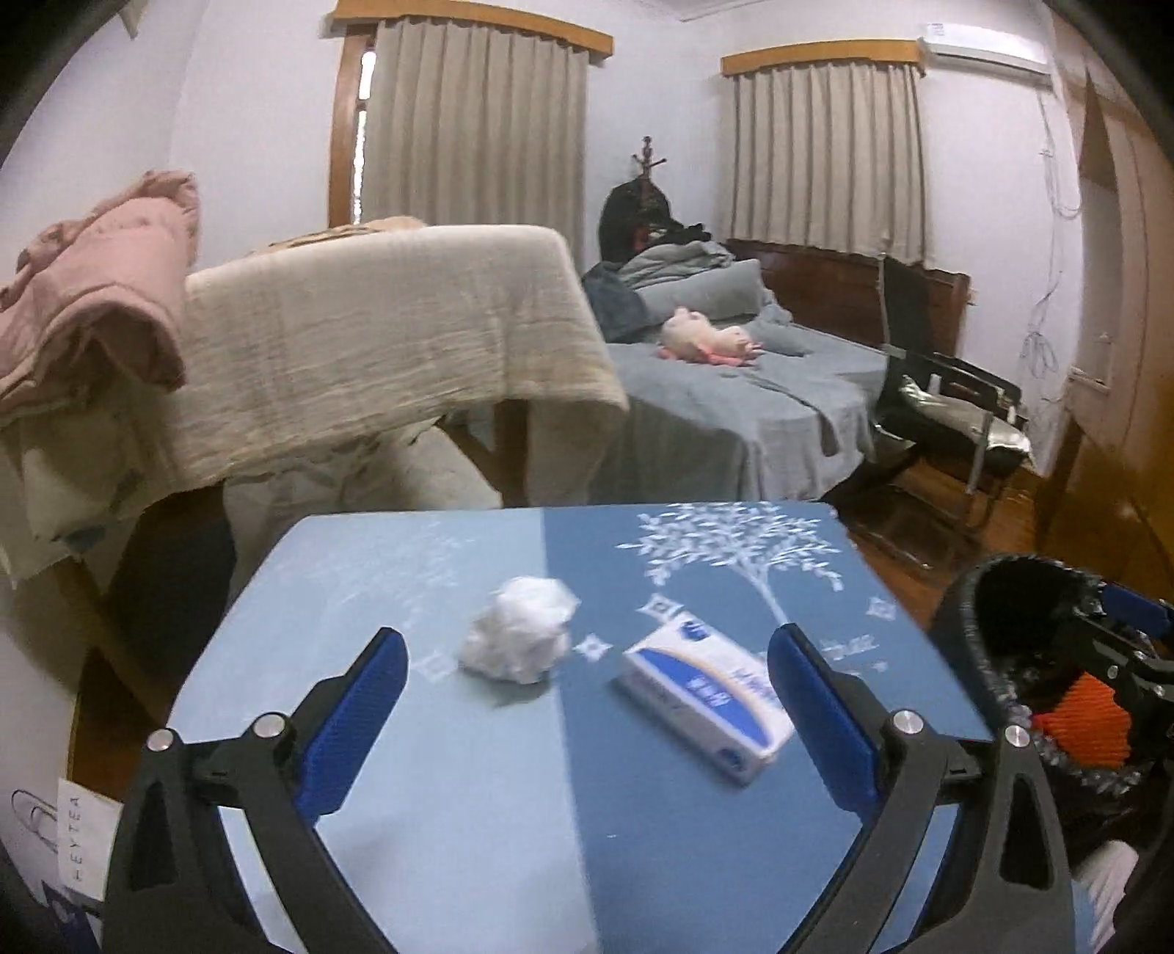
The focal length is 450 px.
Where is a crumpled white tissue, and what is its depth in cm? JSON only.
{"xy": [519, 639], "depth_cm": 22.5}
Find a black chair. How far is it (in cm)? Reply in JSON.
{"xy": [947, 412], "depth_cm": 101.4}
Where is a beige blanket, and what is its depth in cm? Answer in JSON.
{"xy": [382, 346], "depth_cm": 52.6}
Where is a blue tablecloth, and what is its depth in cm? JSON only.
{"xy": [470, 808], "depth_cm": 18.5}
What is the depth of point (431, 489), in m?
1.50
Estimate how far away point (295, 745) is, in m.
0.06
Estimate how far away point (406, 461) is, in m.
1.69
